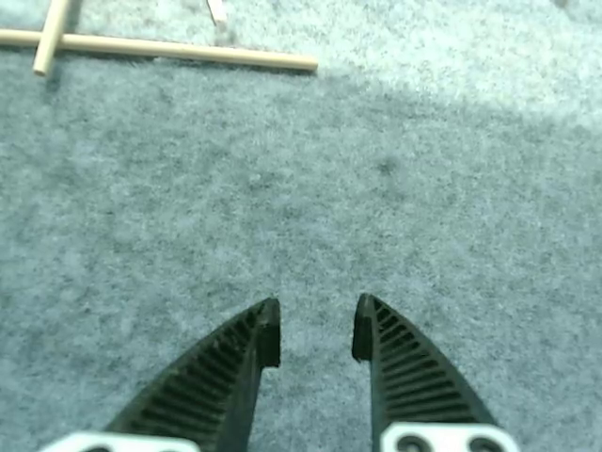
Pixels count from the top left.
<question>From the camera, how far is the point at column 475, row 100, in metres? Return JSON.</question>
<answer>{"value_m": 0.207}</answer>
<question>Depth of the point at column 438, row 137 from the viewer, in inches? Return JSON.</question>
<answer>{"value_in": 7.7}</answer>
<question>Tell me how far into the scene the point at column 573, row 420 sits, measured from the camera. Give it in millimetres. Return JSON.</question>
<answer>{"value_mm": 168}</answer>
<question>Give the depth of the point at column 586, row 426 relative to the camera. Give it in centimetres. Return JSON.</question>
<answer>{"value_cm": 16.8}</answer>
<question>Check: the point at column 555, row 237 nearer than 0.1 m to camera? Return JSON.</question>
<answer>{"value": false}</answer>
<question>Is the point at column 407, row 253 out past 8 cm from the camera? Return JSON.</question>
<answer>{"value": true}</answer>
